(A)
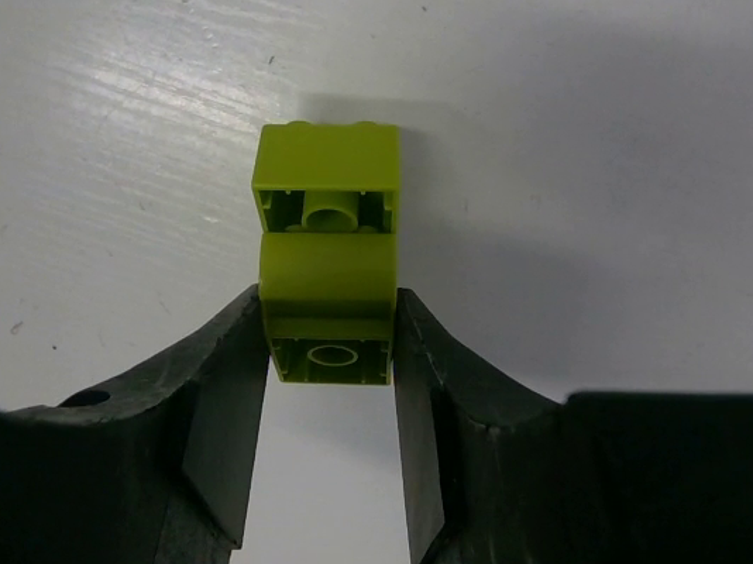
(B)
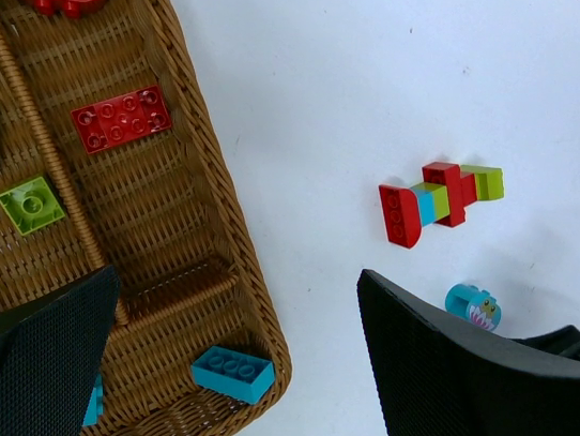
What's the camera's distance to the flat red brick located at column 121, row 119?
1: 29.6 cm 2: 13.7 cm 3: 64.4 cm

1

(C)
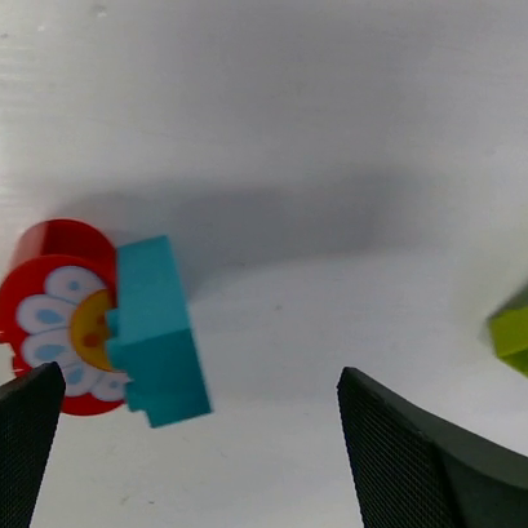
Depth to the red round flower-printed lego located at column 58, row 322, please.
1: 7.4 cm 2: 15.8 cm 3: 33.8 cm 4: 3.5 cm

2

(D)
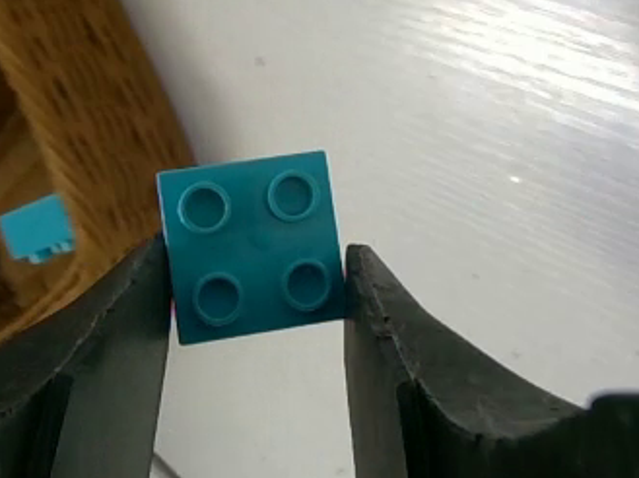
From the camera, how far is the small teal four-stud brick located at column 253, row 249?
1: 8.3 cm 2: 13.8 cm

2

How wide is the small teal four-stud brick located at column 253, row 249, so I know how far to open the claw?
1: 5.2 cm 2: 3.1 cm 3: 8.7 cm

2

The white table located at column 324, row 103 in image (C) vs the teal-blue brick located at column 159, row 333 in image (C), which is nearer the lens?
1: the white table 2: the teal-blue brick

2

